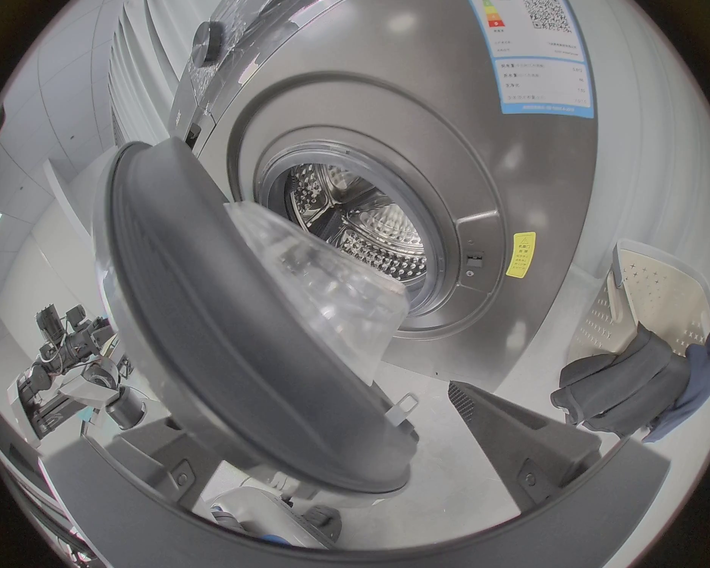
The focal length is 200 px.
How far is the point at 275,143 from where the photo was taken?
193 mm

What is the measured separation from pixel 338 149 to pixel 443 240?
0.14m

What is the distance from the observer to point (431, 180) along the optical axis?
0.500 feet

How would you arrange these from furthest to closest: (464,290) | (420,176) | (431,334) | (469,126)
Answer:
(431,334)
(464,290)
(420,176)
(469,126)

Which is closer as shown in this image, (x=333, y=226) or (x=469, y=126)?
(x=469, y=126)

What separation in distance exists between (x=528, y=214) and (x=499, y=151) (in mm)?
56

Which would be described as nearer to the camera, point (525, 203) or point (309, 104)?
point (525, 203)

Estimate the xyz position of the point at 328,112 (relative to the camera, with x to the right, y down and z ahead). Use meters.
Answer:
(-0.023, -0.153, 0.140)

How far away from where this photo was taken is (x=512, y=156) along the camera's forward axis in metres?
0.10

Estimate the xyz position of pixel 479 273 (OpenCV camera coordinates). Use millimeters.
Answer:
(136, -11, 195)

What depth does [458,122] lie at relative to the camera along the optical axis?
0.335 feet

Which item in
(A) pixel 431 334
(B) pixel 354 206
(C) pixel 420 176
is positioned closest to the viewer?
(C) pixel 420 176

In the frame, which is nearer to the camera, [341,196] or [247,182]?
[247,182]

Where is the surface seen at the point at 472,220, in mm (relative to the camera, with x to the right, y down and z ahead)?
(106, -57, 158)

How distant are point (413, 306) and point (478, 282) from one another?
0.12 m

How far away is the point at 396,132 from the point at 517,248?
14.5cm

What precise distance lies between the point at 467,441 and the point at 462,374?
19.8cm

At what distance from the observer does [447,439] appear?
15.74 inches

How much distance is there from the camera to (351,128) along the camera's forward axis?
14.7 centimetres

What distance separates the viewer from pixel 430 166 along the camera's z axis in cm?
14.2

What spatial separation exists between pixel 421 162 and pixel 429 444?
0.60 m

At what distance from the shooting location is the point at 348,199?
57.4 cm

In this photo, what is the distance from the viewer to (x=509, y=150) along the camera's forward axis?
9.7 centimetres
